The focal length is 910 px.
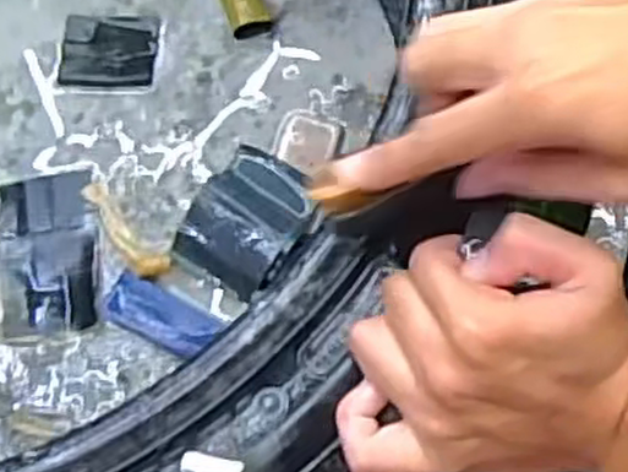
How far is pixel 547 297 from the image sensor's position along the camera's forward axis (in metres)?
0.311

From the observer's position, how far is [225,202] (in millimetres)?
626

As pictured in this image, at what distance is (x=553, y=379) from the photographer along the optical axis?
12.38 inches

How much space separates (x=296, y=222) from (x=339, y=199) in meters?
0.294

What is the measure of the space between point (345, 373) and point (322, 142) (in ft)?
1.034

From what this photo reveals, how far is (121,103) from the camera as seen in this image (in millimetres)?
690

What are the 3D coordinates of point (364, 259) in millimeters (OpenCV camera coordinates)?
(21, 10, 377)

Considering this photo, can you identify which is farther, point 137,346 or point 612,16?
point 137,346

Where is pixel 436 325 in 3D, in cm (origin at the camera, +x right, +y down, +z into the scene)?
(4.3, 3.2, 32.0)

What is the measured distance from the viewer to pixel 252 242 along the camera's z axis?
619mm

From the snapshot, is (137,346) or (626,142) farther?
(137,346)

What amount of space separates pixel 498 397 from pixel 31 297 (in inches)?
16.66

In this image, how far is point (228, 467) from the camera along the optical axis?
0.349m

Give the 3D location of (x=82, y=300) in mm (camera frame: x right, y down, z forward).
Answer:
(-160, 45, 642)

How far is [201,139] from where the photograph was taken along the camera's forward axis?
66.8 centimetres

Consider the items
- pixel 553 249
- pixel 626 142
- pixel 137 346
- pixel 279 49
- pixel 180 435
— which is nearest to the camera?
pixel 626 142

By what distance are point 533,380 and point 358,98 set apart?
1.279 feet

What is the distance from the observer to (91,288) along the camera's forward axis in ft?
2.112

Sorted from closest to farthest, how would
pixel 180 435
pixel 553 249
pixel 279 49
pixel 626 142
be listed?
pixel 626 142 → pixel 553 249 → pixel 180 435 → pixel 279 49

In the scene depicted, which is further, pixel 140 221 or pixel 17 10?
pixel 17 10

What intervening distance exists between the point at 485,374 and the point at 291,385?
0.279ft

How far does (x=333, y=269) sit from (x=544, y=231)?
0.333 feet

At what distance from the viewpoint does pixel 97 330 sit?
2.077 feet
